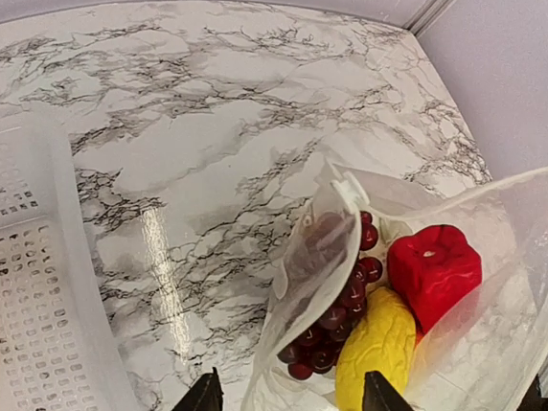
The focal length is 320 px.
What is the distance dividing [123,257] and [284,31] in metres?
0.391

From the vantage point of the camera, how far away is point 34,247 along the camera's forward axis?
0.233m

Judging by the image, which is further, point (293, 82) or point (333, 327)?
point (293, 82)

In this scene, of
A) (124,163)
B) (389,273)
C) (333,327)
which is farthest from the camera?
(124,163)

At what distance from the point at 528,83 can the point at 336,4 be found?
0.389 meters

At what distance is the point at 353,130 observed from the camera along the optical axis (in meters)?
0.414

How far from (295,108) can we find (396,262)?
239mm

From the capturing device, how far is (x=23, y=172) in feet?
0.656

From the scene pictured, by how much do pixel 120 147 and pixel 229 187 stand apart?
121 millimetres

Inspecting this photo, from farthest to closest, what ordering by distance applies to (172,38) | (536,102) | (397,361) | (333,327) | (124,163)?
(536,102)
(172,38)
(124,163)
(333,327)
(397,361)

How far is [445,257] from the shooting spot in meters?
0.215

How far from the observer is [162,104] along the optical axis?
33.3 centimetres

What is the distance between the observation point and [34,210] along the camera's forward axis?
0.236 meters

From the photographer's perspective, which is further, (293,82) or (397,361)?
(293,82)

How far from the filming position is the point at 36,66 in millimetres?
296

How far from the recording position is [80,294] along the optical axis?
15.3 cm

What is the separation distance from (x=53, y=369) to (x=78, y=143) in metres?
0.215

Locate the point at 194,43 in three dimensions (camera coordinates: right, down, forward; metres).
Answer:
(-0.106, -0.212, 0.381)

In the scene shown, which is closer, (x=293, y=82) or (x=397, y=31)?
(x=293, y=82)

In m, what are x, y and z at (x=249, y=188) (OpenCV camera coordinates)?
(-0.025, -0.018, 0.332)

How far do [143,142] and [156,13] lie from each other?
0.717 ft

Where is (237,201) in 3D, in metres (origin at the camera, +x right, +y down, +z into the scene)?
(-0.037, -0.004, 0.322)

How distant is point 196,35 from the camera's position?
0.387 m
